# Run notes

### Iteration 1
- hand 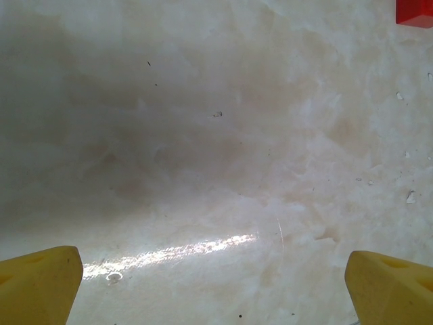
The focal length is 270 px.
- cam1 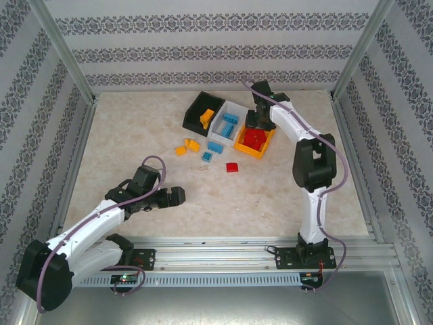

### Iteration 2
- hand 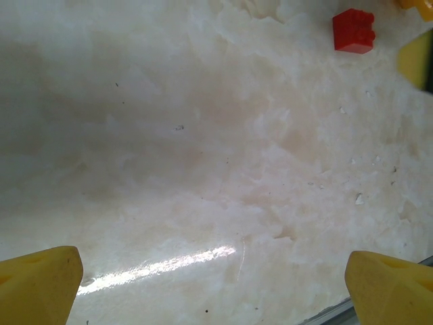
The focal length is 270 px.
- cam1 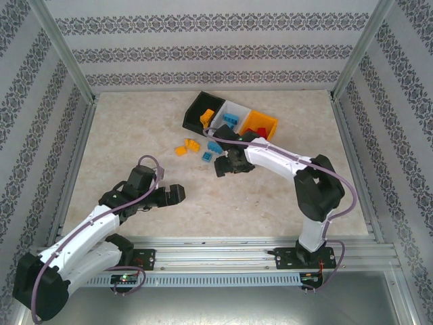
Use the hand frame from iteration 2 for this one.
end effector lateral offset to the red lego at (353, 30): Right 0.129 metres
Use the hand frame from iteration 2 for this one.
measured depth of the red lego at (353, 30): 0.244 metres
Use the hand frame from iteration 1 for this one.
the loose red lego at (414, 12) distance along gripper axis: 0.173 metres
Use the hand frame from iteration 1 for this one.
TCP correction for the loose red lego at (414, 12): Right 0.158 metres and up 0.088 metres
